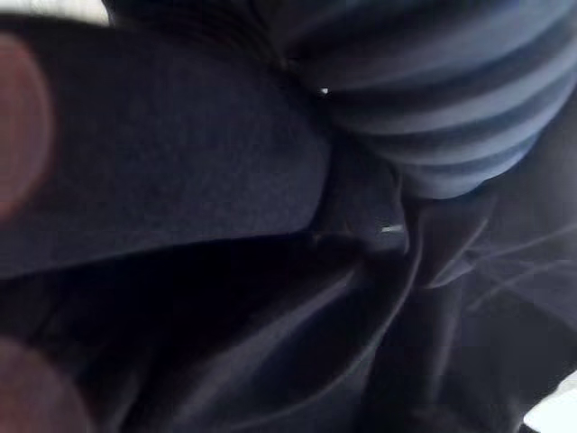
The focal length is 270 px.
Query: depth of the spot at pixel (x=457, y=105)
Result: About 0.065 m
Query: depth of the spot at pixel (x=226, y=156)
Result: About 0.070 m
Query: Checking: how far is the spot at pixel (x=27, y=179) from my camera right now?
Result: About 0.037 m
Query: I'm trying to figure out if the spot at pixel (x=64, y=39) or the spot at pixel (x=199, y=224) is closer to the camera. Which?
Result: The spot at pixel (x=64, y=39)
Query: Camera distance of the spot at pixel (x=334, y=121)?
Result: About 0.065 m
